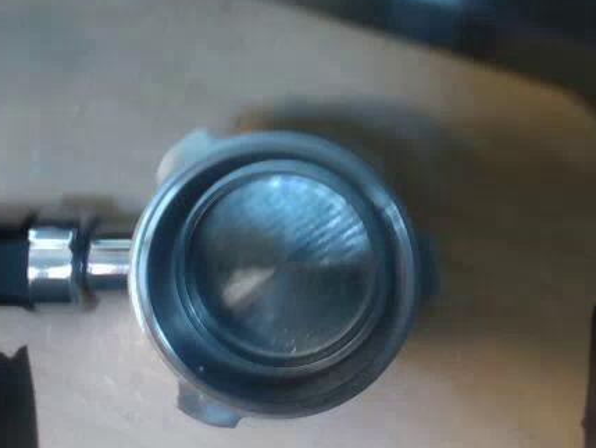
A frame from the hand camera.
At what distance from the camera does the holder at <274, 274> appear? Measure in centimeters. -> About 18.4 cm
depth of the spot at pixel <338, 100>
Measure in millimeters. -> About 203 mm
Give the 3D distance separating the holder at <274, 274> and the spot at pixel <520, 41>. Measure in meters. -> About 0.070 m
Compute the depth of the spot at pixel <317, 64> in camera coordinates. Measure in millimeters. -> About 203 mm
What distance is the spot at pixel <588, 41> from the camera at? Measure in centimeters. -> About 14.4 cm
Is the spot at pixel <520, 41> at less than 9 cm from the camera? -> No
